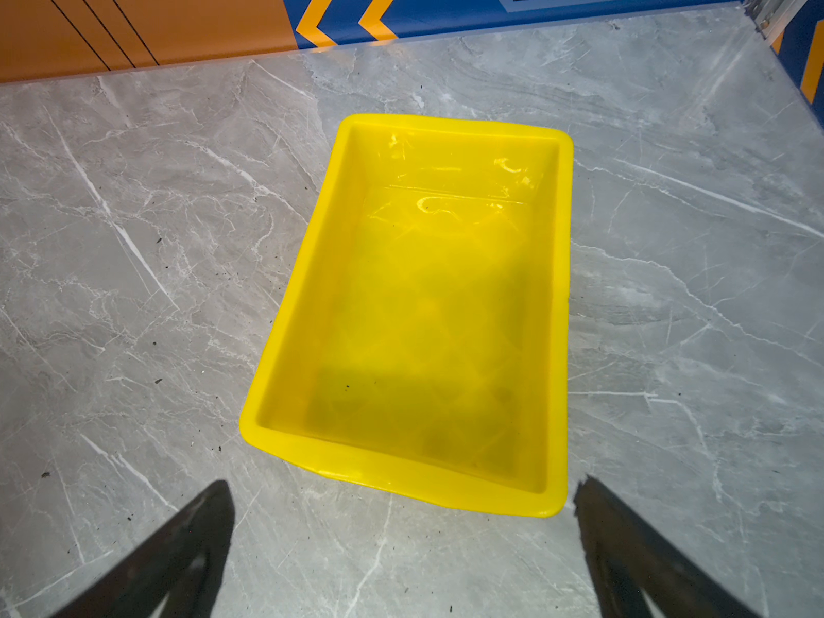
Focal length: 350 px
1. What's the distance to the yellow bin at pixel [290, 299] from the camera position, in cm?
22.5 cm
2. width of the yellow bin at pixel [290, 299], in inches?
7.0 in
